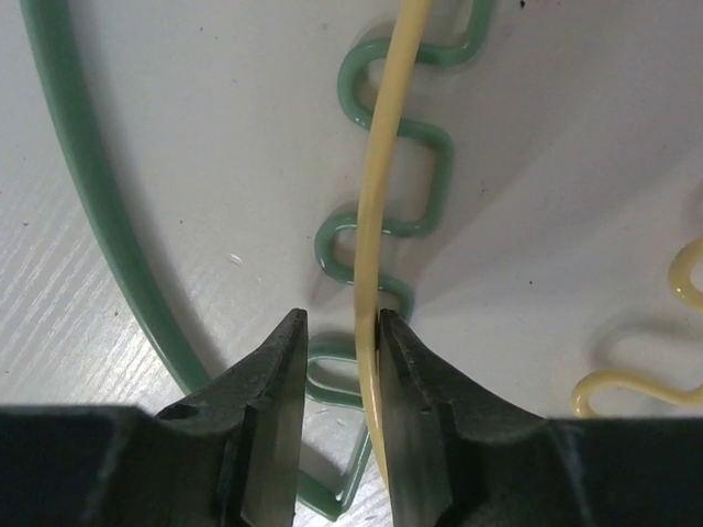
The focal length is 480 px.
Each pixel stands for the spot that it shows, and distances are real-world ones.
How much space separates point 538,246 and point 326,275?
64 mm

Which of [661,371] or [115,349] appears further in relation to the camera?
[115,349]

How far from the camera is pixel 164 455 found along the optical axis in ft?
0.128

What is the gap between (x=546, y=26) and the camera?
4.53 inches

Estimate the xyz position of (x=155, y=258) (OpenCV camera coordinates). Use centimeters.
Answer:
(-6.4, -0.2, 15.3)

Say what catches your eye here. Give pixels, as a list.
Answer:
- green hanger (88,187)
- yellow hanger (375,199)

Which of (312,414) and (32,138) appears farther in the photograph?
(312,414)

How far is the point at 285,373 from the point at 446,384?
3.1 cm

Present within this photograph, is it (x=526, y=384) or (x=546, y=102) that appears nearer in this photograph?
(x=546, y=102)

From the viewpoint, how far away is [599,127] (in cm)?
12.3

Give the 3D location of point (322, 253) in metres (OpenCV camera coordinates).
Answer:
(-0.009, -0.003, 0.145)

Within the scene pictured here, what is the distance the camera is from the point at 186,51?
126 mm

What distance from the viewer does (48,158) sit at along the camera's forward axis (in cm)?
14.3

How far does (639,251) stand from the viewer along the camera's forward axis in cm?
13.5

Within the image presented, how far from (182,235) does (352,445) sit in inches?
3.84

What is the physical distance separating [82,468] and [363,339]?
117mm

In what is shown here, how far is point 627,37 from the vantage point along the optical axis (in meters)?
0.114

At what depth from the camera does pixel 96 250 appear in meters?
0.155
